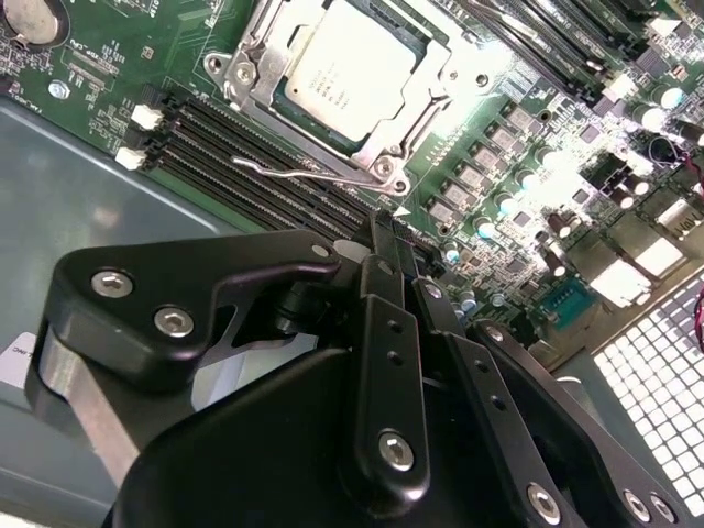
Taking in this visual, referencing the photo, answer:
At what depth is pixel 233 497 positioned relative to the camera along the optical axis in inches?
2.19

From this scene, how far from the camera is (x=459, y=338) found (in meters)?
0.10

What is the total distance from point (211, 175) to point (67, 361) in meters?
0.14

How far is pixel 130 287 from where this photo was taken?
0.244 feet

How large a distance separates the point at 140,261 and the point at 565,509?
84 mm

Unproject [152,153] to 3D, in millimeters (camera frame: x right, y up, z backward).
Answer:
(-85, 46, -185)

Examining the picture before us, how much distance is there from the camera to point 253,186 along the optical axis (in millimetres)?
202

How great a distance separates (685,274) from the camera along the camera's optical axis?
0.605 ft

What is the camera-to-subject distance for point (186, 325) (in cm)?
7.3

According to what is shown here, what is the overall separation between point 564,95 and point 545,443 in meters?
0.15

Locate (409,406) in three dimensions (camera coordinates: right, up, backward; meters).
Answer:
(0.010, -0.025, -0.074)

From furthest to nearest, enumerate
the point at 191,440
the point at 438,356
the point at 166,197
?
the point at 166,197, the point at 438,356, the point at 191,440

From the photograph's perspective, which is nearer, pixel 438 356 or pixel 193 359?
pixel 193 359

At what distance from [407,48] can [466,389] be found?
134 mm

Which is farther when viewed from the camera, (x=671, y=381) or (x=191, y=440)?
(x=671, y=381)

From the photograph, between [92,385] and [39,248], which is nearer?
[92,385]

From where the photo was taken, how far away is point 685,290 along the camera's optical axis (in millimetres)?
182

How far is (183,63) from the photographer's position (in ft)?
0.58

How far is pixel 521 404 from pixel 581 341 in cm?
13.4

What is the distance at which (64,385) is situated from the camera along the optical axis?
0.245 ft

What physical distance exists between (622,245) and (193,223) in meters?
0.20

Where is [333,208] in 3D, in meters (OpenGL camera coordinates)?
(-0.008, 0.025, -0.207)

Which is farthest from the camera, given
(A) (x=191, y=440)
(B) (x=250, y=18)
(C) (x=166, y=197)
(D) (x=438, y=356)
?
(C) (x=166, y=197)
